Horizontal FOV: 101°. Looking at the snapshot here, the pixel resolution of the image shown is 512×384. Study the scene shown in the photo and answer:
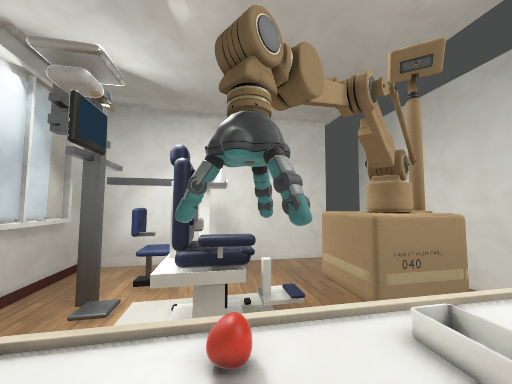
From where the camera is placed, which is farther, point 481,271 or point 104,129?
point 481,271

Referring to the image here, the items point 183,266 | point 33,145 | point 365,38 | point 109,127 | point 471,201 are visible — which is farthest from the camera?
point 109,127

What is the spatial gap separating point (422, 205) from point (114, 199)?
4.467 meters

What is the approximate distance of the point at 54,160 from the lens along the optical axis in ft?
9.871

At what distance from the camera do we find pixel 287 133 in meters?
4.641

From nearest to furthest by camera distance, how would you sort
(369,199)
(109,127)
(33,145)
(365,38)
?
(369,199)
(365,38)
(33,145)
(109,127)

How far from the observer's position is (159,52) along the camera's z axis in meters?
2.612

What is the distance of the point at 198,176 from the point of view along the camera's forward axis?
0.837ft

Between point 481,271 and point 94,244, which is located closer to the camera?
point 94,244

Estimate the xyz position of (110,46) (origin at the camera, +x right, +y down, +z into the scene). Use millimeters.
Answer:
(-1732, -1732, 2518)

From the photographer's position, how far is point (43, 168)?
2792mm

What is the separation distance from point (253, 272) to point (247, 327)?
347.3cm

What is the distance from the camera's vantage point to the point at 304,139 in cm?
471.2

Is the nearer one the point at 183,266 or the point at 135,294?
the point at 183,266

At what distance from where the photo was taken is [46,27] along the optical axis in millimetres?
2252

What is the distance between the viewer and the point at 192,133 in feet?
13.912

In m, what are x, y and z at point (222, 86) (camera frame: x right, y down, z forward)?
(-0.044, -0.137, 0.275)

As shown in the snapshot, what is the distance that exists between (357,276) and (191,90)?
12.017ft

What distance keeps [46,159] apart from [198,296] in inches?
112.99

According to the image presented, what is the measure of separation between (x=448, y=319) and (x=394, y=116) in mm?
4829

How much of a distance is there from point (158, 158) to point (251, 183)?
1.879m

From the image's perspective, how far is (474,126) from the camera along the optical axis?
2877 mm

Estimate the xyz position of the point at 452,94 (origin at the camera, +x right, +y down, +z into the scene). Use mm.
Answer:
(2927, -1452, 3151)
